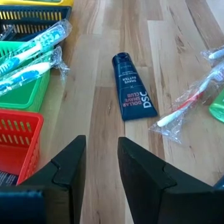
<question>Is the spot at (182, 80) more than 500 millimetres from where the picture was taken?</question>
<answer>Nope</answer>
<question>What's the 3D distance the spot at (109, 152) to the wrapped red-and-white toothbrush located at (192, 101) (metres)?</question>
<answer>About 0.131 metres</answer>
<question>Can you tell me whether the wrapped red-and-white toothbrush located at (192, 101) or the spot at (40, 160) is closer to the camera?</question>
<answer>The spot at (40, 160)</answer>
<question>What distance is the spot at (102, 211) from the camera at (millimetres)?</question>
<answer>About 192 millimetres</answer>
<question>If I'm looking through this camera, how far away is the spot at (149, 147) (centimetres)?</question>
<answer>About 24.0 centimetres</answer>
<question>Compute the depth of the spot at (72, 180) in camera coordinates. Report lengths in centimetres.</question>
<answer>About 6.1 centimetres</answer>
